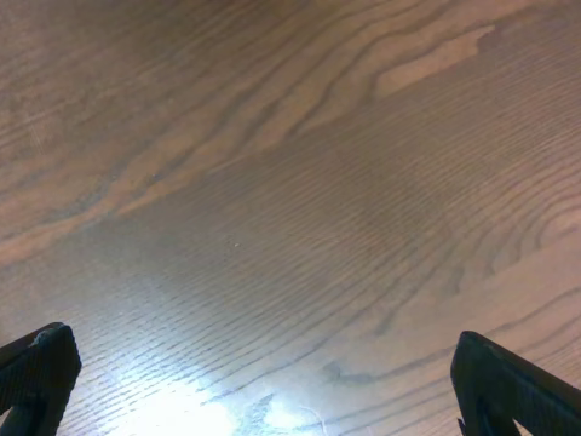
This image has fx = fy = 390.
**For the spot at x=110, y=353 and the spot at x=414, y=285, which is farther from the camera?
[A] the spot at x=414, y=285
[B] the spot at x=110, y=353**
[A]

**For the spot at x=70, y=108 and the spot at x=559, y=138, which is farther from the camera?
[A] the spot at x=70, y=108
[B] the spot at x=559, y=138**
[B]

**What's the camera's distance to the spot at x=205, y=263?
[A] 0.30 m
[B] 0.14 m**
[A]

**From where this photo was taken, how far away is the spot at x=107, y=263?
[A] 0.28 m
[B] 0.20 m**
[A]

